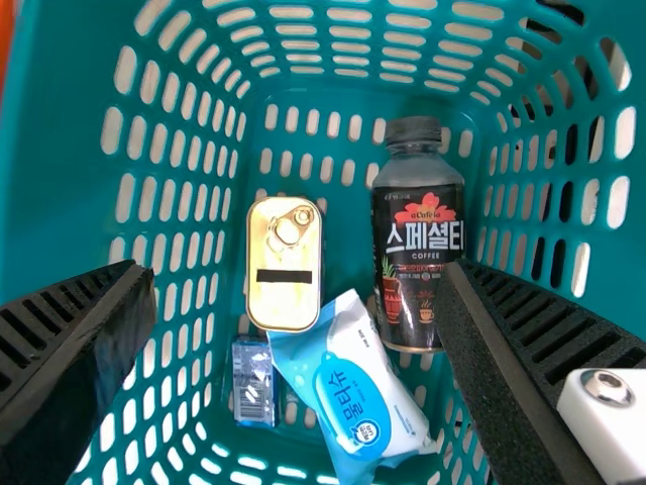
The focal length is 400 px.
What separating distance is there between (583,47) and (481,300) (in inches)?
6.45

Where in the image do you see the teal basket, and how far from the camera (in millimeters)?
(61, 132), 161 millimeters

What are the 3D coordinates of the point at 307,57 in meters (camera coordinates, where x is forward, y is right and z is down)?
(0.281, -0.011, -0.128)

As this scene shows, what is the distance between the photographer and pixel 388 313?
11.05 inches

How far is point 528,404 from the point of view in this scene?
0.223 ft

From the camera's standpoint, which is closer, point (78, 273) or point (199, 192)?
point (78, 273)

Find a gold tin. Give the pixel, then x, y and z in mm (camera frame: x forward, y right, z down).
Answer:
[285, 265], at (293, -28, 21)

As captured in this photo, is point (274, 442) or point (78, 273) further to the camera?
point (274, 442)

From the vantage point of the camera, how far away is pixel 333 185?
336 millimetres

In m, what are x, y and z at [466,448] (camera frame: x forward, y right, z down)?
(0.277, 0.102, 0.150)

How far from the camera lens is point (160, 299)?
0.253 meters

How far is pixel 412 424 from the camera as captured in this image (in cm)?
28.9

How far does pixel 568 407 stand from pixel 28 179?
0.183m

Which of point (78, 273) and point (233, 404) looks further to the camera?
point (233, 404)

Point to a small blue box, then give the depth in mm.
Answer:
[253, 382], 329 mm

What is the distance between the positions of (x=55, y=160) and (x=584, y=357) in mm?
190

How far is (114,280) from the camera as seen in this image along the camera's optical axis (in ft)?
0.335

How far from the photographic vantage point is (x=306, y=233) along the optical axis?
289 mm

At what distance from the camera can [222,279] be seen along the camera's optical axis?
0.324 m

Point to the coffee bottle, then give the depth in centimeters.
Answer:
(419, 254), 26.5 centimeters

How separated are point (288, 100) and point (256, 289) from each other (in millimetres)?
162

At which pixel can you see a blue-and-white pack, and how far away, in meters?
(353, 395), 0.288 meters
